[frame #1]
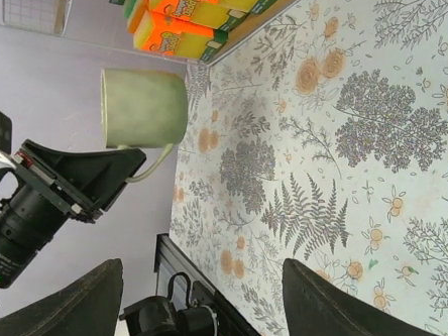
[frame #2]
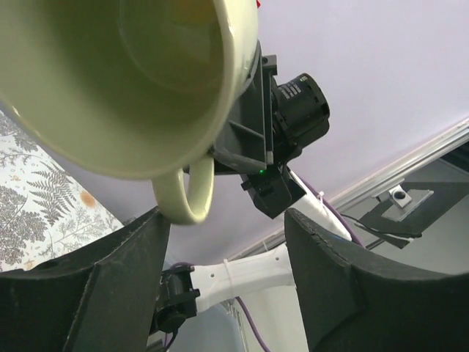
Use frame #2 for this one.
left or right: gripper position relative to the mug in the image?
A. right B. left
A.
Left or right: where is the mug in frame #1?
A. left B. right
A.
